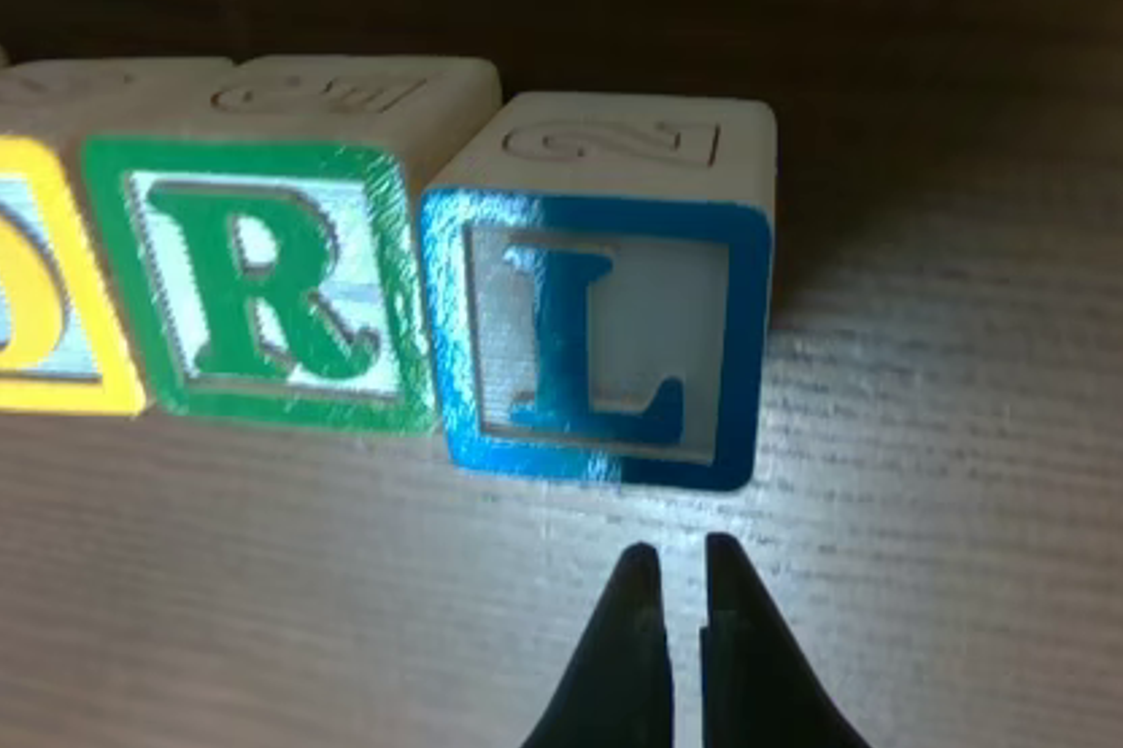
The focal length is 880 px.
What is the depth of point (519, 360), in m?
0.079
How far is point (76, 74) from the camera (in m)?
0.097
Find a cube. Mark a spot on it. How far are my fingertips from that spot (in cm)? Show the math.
Where the fingertips would meet: at (653, 614), depth ≈ 9.5 cm
Cube: at (600, 201), depth ≈ 7.1 cm
Forward = object depth − fingertip depth = 7.1 − 9.5 = -2.4 cm
Right of the fingertips ≈ -0.4 cm
Down from the fingertips ≈ -4.2 cm
Total distance = √(forward² + right² + down²) = √((-2.4)² + (-0.4)² + (-4.2)²) = 4.9 cm
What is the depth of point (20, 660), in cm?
16.2
